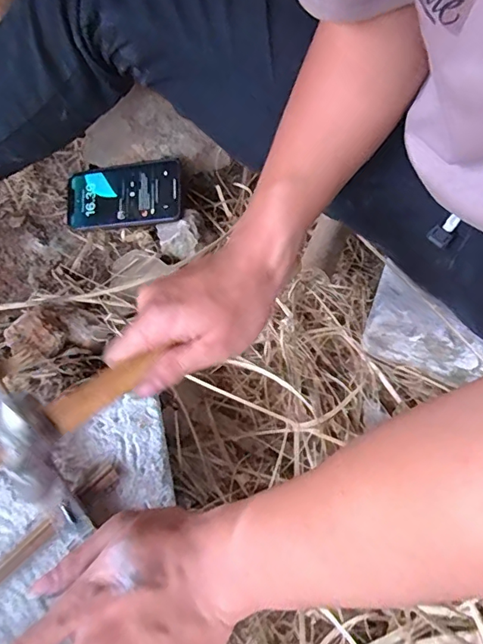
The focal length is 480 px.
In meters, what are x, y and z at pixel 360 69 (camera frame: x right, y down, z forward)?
(0.085, -0.181, 0.316)

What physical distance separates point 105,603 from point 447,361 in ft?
1.109

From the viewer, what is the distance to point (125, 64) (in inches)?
16.08

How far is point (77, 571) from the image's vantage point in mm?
324

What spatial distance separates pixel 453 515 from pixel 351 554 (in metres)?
0.065

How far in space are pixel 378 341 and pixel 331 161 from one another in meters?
0.212

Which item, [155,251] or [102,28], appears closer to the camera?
[102,28]

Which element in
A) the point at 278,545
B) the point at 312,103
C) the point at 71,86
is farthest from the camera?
the point at 71,86

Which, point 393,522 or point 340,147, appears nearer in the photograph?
point 393,522

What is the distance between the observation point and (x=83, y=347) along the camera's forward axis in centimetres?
48.9

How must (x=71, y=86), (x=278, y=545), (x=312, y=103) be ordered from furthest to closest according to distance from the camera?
(x=71, y=86) → (x=312, y=103) → (x=278, y=545)

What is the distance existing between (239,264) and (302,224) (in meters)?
0.054

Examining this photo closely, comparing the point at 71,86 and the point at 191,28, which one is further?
the point at 71,86

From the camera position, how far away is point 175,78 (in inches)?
15.49

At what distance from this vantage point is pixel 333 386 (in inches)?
19.85

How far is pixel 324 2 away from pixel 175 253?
0.339 meters

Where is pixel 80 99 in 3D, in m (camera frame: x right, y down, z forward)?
(-0.165, -0.228, 0.455)

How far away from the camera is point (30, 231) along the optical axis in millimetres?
597

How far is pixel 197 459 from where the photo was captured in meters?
0.471

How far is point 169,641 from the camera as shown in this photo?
1.003ft

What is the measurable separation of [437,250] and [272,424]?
0.227m

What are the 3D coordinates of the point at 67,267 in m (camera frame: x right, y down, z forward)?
(-0.212, -0.070, 0.573)

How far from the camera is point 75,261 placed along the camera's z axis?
0.580m
